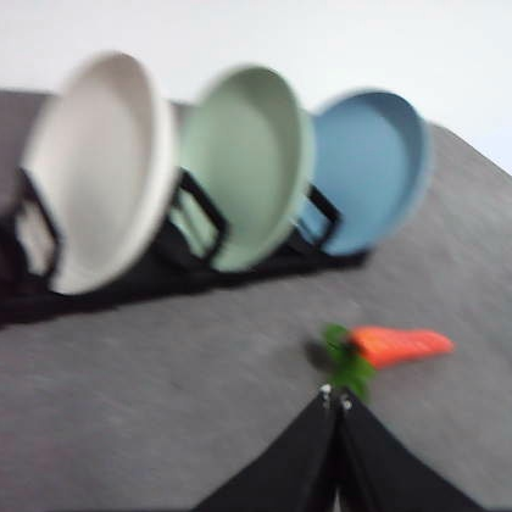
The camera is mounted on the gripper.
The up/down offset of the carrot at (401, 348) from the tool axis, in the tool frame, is 0.167 m down.
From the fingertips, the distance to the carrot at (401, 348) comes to 0.413 m.
